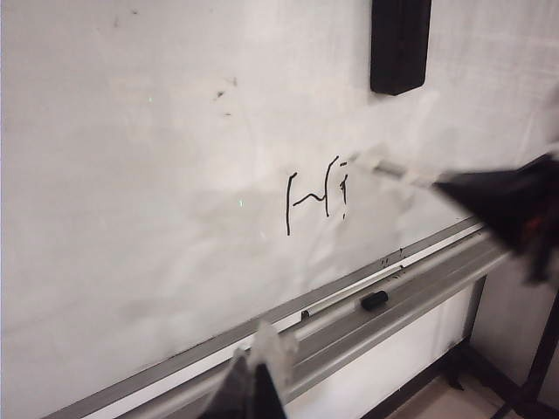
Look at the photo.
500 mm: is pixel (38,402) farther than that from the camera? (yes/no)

No

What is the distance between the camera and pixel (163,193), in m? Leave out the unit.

0.291

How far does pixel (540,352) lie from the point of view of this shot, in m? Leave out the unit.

1.305

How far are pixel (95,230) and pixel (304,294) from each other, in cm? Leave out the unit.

24.2

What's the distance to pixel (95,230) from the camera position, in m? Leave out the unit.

0.271

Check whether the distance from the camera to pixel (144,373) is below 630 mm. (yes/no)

Yes

